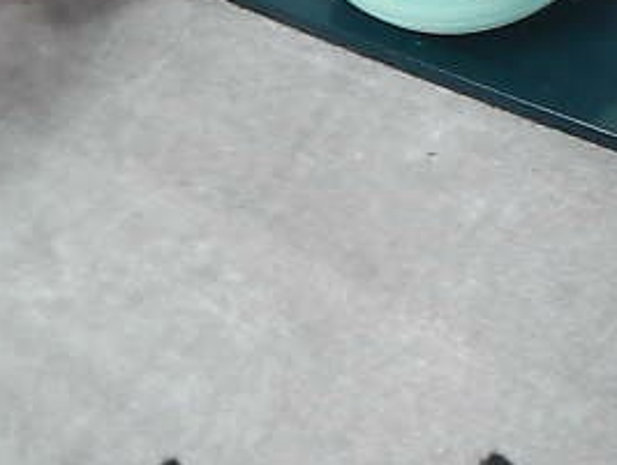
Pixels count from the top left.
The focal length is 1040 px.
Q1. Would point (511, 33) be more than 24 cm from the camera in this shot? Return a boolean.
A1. true

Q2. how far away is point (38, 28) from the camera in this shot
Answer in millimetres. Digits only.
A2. 409

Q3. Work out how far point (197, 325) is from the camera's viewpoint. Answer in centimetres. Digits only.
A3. 34.0

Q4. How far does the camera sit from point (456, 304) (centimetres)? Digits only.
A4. 32.4

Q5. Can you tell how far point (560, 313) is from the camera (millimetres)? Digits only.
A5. 316

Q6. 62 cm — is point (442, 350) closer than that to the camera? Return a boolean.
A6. true

